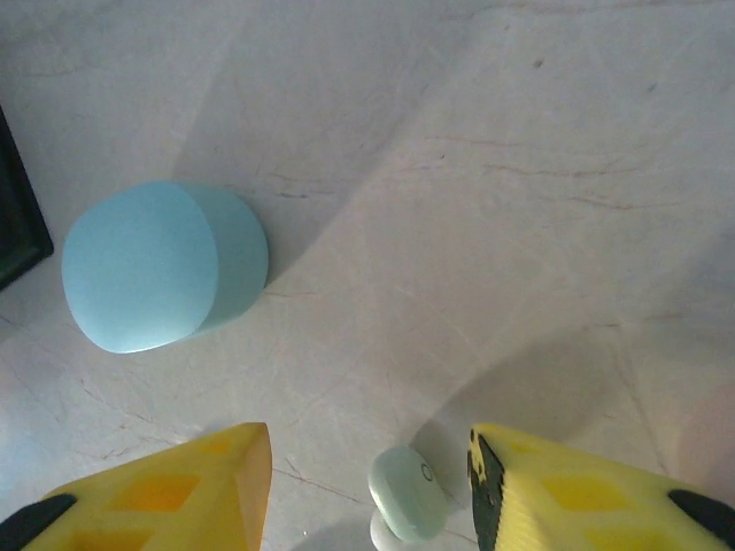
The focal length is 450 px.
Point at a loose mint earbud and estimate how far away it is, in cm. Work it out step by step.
Pixel: (411, 494)
Opposite edges: (379, 512), (435, 477)
Apparent size = sqrt((435 - 379)^2 + (512 - 477)^2) = 66 px
Actual size: about 1.6 cm
Depth = focal length * actual size / apparent size = 450 * 1.6 / 66 = 10.9 cm
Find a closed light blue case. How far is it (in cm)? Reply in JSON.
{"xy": [155, 264], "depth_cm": 10.8}
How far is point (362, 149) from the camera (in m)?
0.109
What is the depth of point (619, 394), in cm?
9.1
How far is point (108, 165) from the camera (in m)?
0.148
